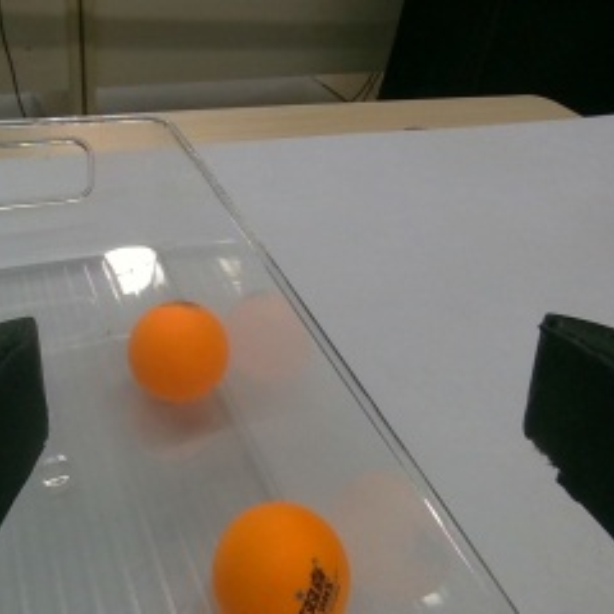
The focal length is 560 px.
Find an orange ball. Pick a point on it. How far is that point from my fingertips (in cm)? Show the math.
Where the fingertips would meet: pixel (281, 338), depth ~ 11.2 cm
Orange ball: pixel (280, 569), depth ~ 14.7 cm
Ahead = object depth - fingertip depth = 14.7 - 11.2 = 3.5 cm
Right of the fingertips ~ 0.3 cm
Down from the fingertips ~ 6.3 cm
Total distance = sqrt(ahead**2 + right**2 + down**2) = sqrt(3.5**2 + 0.3**2 + 6.3**2) = 7.2 cm
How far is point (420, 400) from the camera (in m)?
0.252
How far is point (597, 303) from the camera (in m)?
0.329
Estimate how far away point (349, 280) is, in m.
0.311
